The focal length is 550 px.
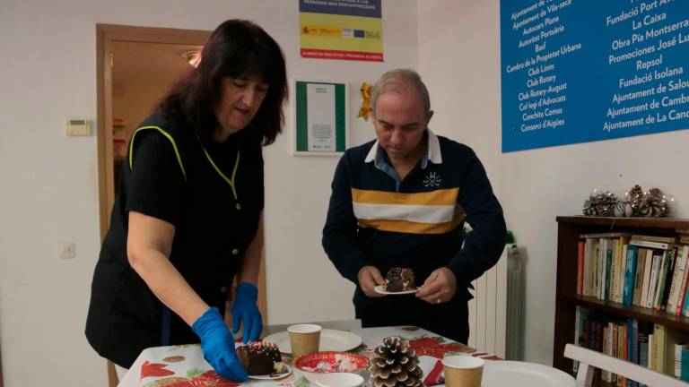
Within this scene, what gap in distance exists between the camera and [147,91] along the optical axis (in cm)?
597

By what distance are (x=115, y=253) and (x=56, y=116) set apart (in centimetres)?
206

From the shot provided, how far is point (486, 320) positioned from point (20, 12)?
2.89 meters

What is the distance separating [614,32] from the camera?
201 centimetres

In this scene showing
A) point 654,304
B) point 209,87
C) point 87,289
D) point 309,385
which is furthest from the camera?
point 87,289

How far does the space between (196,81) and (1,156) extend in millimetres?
2248

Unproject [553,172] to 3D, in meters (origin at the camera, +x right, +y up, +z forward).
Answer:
(0.89, 0.09, 2.34)

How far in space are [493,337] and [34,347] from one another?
2.41m

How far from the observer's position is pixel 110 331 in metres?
1.27

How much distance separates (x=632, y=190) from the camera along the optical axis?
1.90 metres

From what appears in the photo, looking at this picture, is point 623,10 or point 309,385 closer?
point 309,385

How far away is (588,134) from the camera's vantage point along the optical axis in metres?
2.13

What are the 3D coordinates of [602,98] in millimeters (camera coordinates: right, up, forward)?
(965, 357, 2061)

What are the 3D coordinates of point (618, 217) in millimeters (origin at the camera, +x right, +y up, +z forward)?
(938, -81, 1887)

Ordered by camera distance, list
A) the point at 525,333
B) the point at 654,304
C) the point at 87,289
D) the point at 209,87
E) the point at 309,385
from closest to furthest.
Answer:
the point at 309,385, the point at 209,87, the point at 654,304, the point at 525,333, the point at 87,289

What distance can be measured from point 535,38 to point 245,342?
1868 millimetres

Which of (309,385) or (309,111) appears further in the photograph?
(309,111)

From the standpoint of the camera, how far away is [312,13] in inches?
124

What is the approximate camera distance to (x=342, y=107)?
3.38 metres

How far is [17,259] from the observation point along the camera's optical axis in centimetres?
295

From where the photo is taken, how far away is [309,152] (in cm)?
333

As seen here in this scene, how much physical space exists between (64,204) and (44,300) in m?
0.53

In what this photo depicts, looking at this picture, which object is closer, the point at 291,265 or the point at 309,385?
the point at 309,385
